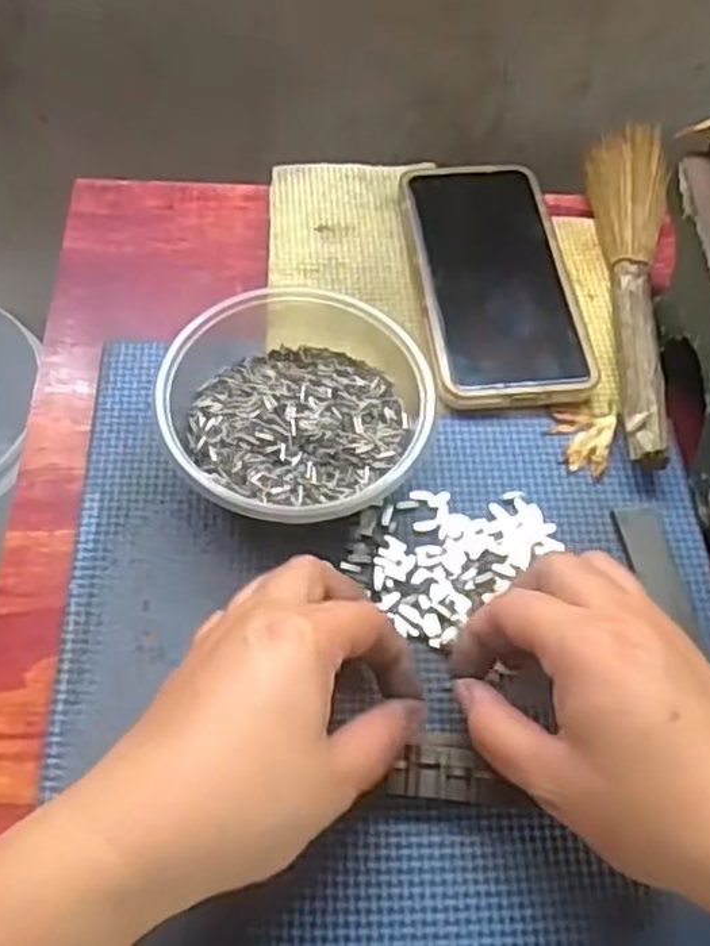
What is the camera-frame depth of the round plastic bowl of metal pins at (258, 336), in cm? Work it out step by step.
Edge pixels: (153, 401), (439, 401)
Real span across the view ≈ 12.6 cm
Apparent span = 439 - 153 = 286 px
Focal length ≈ 850 px
Distance from the camera = focal length × real span / apparent span = 850 × 12.6 / 286 = 37.4 cm
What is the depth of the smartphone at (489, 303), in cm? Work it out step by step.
Edge pixels: (478, 166), (522, 407)
Real span across the view ≈ 12.6 cm
Apparent span = √((522 - 478)² + (407 - 166)²) = 245 px
Distance from the camera = focal length × real span / apparent span = 850 × 12.6 / 245 = 43.7 cm
